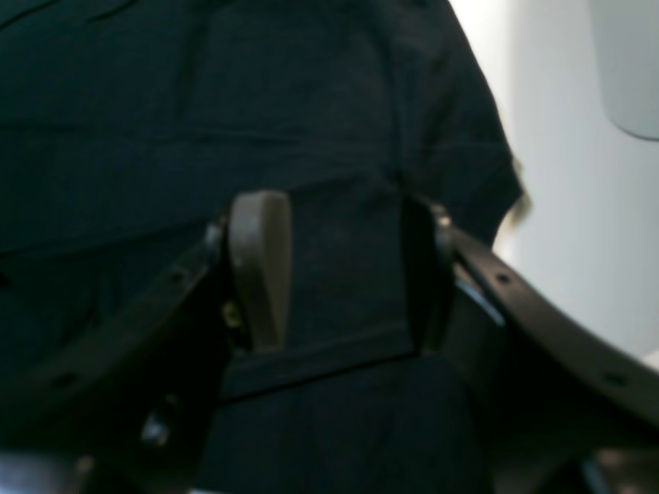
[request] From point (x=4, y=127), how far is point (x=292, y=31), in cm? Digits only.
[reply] 23.0
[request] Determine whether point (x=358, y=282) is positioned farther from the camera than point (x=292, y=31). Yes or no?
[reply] No.
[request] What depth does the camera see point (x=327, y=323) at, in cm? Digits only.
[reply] 22.5
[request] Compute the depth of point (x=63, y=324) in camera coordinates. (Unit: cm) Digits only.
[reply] 23.2
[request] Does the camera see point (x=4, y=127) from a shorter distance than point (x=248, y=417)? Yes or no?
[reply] No.
